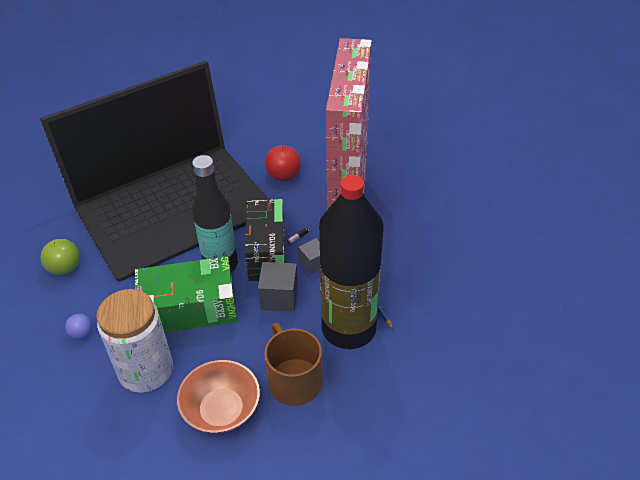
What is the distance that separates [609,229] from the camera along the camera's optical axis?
1.287 m

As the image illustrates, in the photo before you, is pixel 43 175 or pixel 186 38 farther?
pixel 186 38

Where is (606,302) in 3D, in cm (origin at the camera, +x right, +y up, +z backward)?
(47.0, -10.2, -117.4)

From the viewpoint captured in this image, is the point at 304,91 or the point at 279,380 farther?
the point at 304,91

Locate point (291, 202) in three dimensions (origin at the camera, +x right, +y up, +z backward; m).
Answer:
(-0.054, 0.071, -1.348)

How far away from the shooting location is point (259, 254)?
45.99 inches

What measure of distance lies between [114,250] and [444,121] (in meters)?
0.723

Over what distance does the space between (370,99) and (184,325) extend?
2.282ft

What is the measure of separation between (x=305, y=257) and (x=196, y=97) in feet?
1.264

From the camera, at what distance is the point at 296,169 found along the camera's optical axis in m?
1.361

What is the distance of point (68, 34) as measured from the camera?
1.769 metres

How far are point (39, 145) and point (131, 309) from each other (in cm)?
64.9

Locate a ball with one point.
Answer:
(78,326)

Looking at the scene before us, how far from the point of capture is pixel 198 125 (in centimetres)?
137.8

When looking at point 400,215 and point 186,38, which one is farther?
point 186,38

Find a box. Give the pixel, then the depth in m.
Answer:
[190, 293], 1.116 m

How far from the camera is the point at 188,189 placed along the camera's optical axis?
1358 millimetres

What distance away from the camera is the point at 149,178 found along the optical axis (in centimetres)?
138.2

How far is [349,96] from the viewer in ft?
3.466
